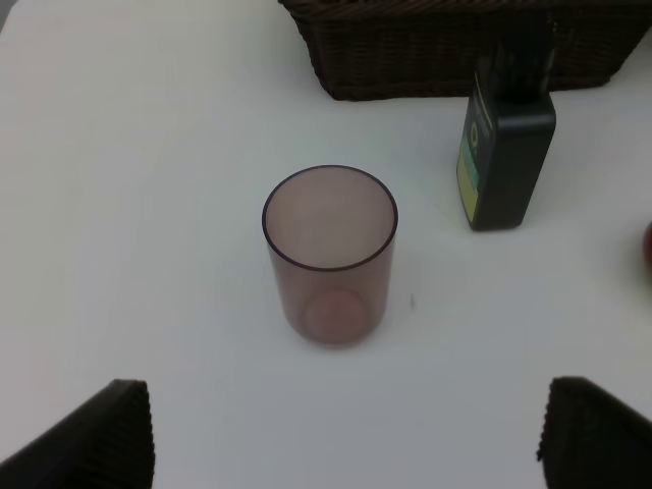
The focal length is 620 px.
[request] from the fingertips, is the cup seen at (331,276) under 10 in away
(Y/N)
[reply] Y
